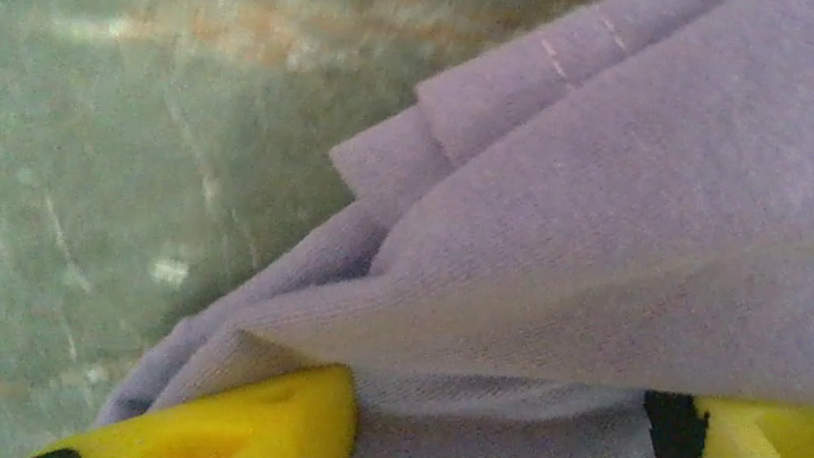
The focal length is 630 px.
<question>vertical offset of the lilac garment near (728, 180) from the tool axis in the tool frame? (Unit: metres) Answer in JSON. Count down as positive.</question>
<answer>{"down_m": -0.039}</answer>
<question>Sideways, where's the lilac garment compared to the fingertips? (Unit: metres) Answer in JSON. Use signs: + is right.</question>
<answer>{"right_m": 0.025}</answer>
